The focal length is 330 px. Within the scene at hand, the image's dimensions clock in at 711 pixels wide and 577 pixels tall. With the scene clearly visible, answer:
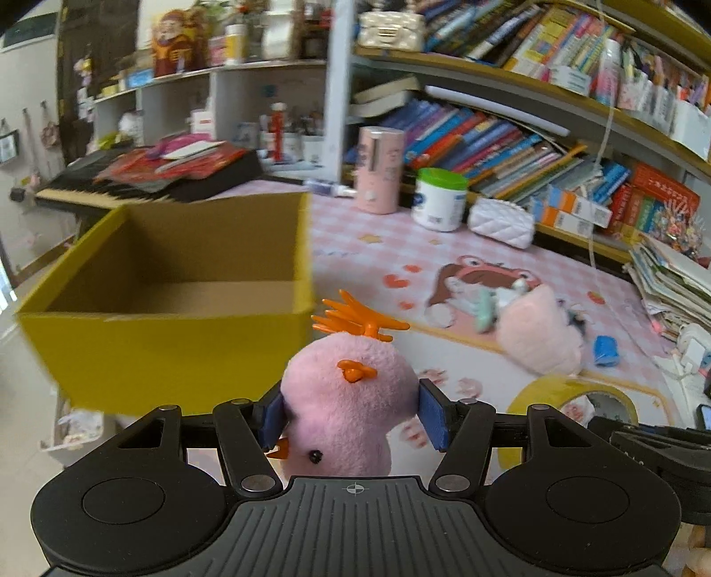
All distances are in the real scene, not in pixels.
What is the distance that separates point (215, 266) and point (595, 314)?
55.1cm

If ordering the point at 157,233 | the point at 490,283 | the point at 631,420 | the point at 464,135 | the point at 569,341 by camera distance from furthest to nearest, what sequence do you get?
the point at 464,135
the point at 490,283
the point at 157,233
the point at 569,341
the point at 631,420

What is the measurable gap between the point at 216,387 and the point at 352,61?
657mm

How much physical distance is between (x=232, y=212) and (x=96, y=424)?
273 mm

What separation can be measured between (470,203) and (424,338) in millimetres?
392

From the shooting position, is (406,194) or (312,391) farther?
(406,194)

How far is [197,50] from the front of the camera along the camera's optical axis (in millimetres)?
690

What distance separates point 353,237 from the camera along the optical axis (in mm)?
524

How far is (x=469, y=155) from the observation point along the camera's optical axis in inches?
24.77

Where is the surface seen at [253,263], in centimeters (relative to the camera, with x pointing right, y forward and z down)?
(-12.8, 39.2, -5.3)

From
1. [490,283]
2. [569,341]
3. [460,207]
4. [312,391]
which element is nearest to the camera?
[312,391]

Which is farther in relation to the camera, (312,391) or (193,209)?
(193,209)

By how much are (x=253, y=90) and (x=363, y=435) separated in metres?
1.084

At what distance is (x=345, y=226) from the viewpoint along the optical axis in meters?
0.554

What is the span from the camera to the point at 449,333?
14.12 inches

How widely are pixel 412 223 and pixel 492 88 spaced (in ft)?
1.225

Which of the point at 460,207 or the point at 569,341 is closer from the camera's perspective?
the point at 569,341

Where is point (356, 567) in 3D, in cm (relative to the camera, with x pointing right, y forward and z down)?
(0.0, 3.9, 4.0)

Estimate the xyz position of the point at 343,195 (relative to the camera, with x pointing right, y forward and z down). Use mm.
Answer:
(-29, 653, -226)

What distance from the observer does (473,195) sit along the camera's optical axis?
2.132 ft

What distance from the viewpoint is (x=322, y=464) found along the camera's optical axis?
0.106 metres

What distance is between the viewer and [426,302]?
0.400 metres

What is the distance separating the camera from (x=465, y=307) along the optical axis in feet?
1.315
